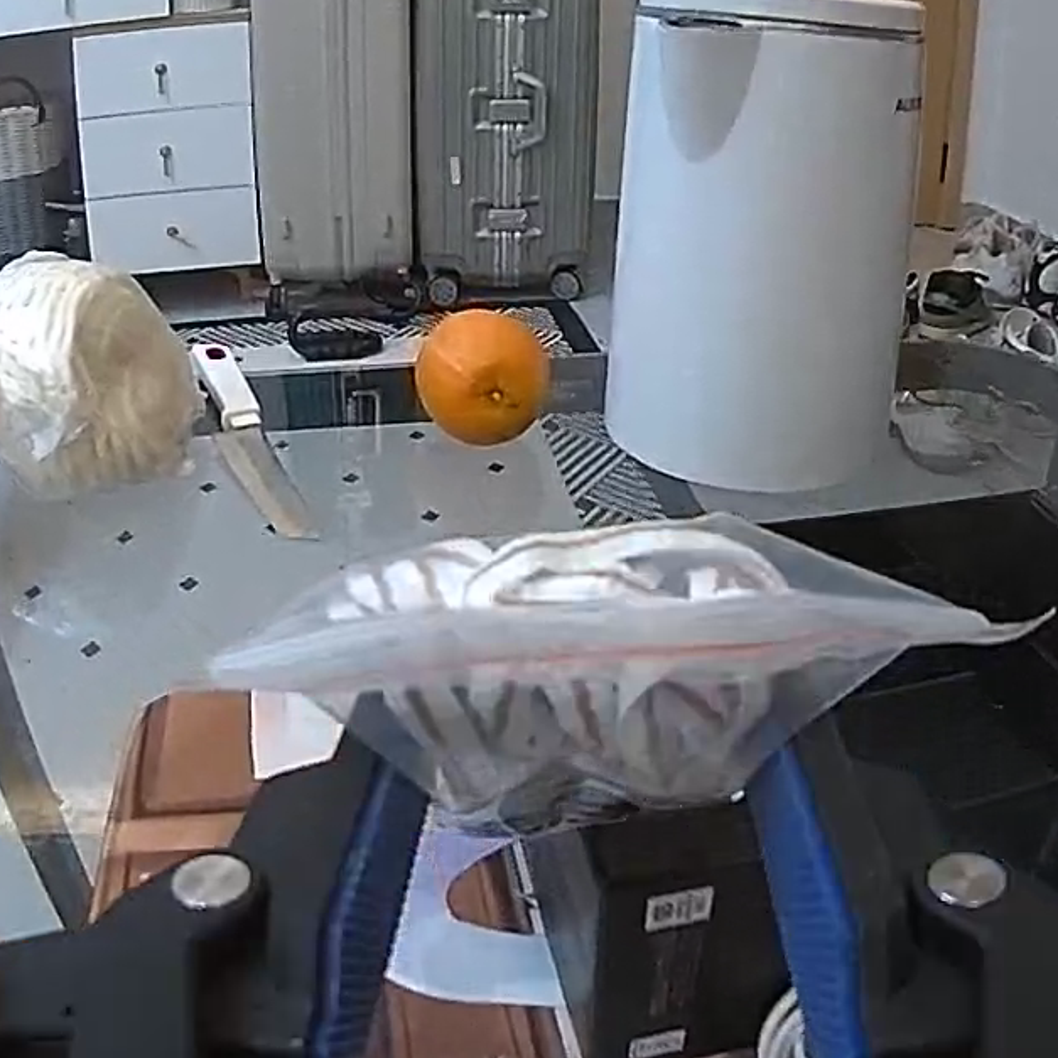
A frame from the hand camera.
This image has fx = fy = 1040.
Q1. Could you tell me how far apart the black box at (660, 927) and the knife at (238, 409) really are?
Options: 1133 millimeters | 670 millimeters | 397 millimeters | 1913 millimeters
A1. 397 millimeters

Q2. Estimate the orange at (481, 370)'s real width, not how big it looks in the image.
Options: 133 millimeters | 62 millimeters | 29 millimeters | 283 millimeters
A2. 62 millimeters

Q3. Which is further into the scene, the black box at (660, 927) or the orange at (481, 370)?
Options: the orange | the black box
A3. the orange

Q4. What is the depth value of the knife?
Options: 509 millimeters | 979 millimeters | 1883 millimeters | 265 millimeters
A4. 509 millimeters

